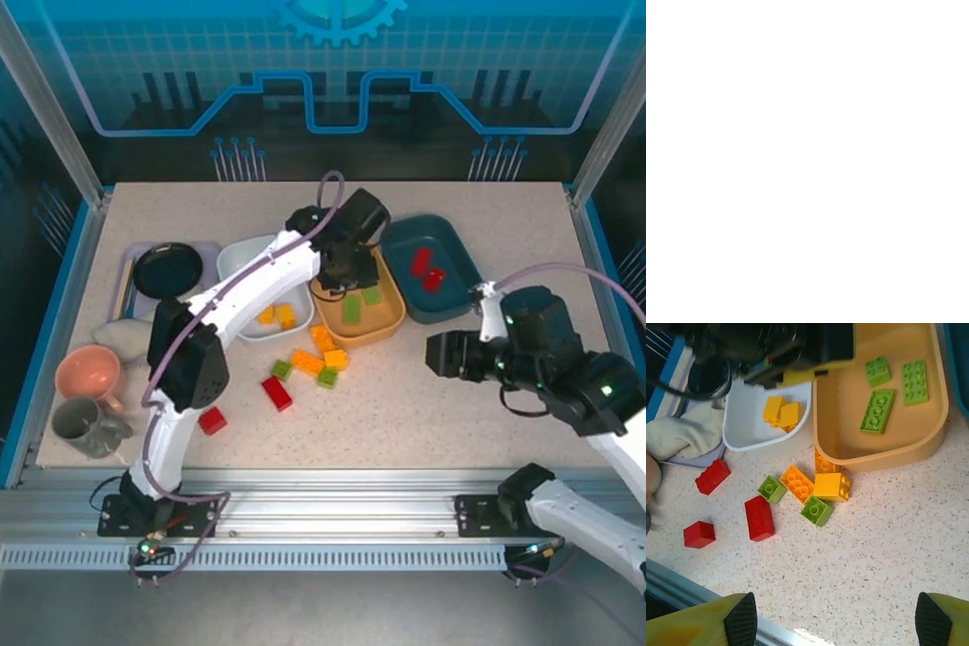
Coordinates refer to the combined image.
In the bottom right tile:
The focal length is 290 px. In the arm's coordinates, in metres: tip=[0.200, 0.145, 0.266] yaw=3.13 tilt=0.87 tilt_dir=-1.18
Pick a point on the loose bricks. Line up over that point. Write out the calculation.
Loose bricks: at (798, 482)
Where the gripper would land: (934, 596)
Error right in the picture: about -0.172 m
Error up in the picture: about 0.161 m
Picture right, in the arm's axes = (cos(yaw), sin(yaw)) = (cos(3.13), sin(3.13)) = (-1.000, 0.012)
Picture up, in the arm's axes = (-sin(yaw), cos(yaw)) = (-0.012, -1.000)
Move = error right * picture right + error up * picture up = -0.172 * (-1.000, 0.012) + 0.161 * (-0.012, -1.000) = (0.170, -0.163) m
New position = tip + move = (0.200, 0.145) + (0.170, -0.163) = (0.370, -0.018) m
Length of the move = sqrt(0.170^2 + (-0.163)^2) = 0.236 m
Lined up before the move (within 0.02 m)? 0.236 >= 0.02, so no
